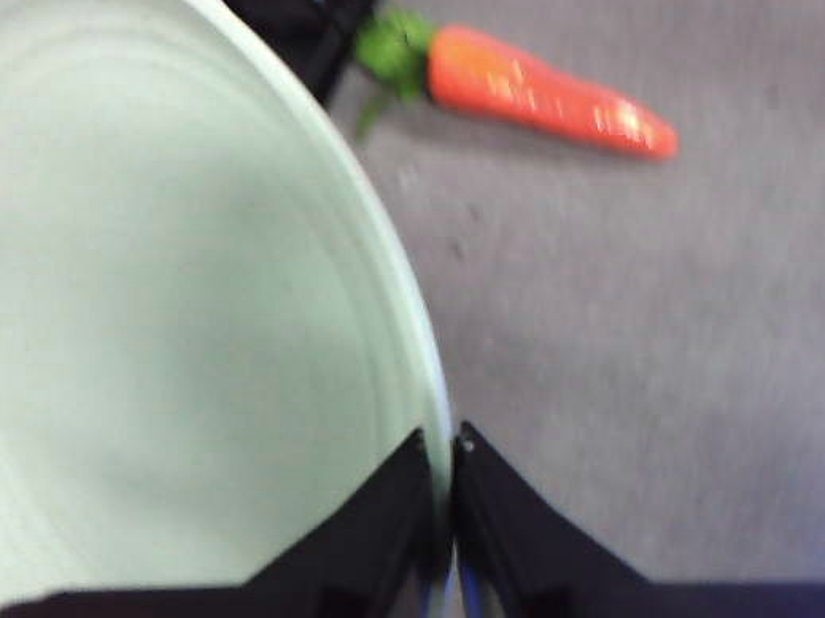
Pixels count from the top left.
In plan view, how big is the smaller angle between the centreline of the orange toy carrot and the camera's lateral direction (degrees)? 31
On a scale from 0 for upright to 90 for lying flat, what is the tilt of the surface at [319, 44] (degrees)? 79
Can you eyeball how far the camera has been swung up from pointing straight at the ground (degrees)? 24
